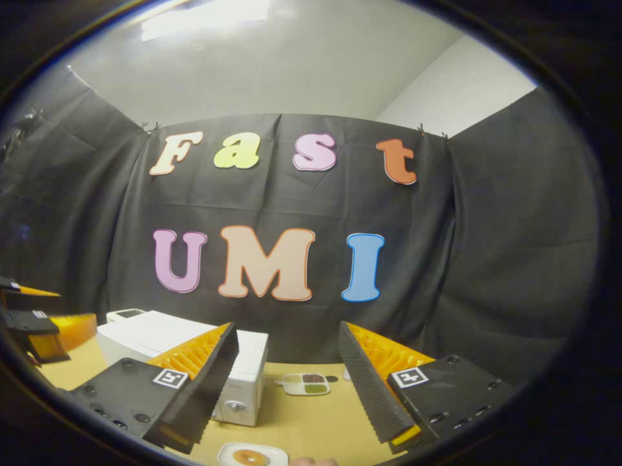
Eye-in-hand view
For this image, is the camera closer to the point at 289,96 or not, when compared with the point at 308,128? Write 1 for yes and 0 for no. 0
how far away is the point at 361,116 from the point at 250,128
Report lengths in centimeters. 200.7 cm
whats closer to the camera the point at 321,128 or the point at 209,234 the point at 209,234
As seen in the photo, which lies farther from the camera: the point at 361,116 or the point at 250,128? the point at 361,116
distance camera the point at 389,96
Report lengths in centimeters. 181.1 cm
